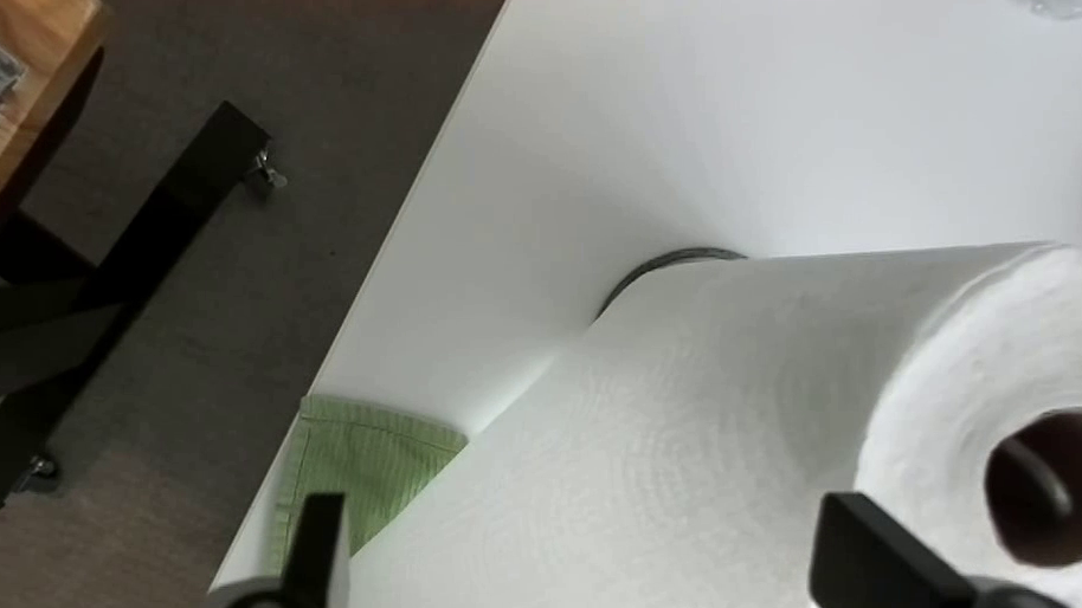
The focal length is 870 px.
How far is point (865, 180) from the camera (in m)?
0.513
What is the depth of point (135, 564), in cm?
137.9
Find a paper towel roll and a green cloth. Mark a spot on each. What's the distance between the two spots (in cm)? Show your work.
Paper towel roll: at (588, 566), depth ≈ 32.2 cm
Green cloth: at (367, 453), depth ≈ 51.3 cm
Offset across the image ≈ 10.2 cm
Depth offset = 51.3 - 32.2 = 19.1 cm
Total distance = √(offset across the image² + depth offset²) = √(10.2² + 19.1²) = 21.7 cm
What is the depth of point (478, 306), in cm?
50.9
